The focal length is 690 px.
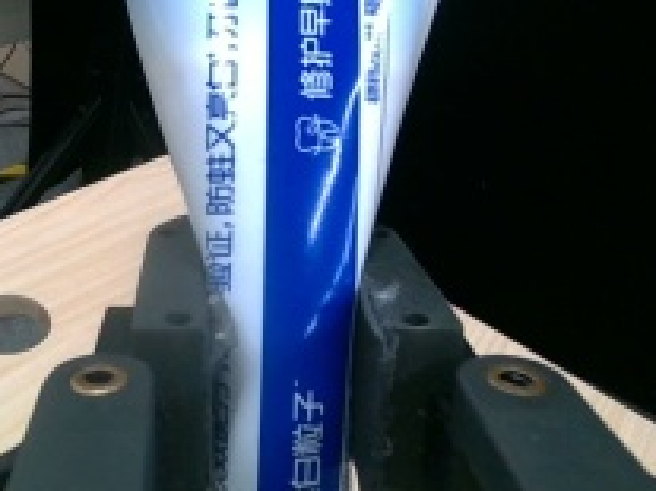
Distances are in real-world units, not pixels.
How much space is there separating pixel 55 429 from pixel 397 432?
40 mm

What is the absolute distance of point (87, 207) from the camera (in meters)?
0.485

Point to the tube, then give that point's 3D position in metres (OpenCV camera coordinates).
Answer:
(277, 213), at (-0.006, -0.004, 0.085)

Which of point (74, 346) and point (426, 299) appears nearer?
point (426, 299)

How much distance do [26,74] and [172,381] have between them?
2238 mm

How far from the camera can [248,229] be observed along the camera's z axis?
0.086m

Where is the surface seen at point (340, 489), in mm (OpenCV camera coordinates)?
(1, 33, 95)

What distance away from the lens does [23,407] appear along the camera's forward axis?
332 millimetres

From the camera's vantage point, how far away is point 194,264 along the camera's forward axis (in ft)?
0.294

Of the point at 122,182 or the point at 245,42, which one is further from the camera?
the point at 122,182

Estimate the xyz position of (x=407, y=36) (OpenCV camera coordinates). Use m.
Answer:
(0.009, -0.026, 0.087)

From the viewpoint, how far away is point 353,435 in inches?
3.62

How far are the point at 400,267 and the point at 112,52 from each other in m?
1.407

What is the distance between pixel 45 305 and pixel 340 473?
1.133 ft

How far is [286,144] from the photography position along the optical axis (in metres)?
0.084

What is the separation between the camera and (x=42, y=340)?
371 millimetres

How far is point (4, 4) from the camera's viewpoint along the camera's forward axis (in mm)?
1580

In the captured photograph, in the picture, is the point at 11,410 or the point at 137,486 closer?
the point at 137,486
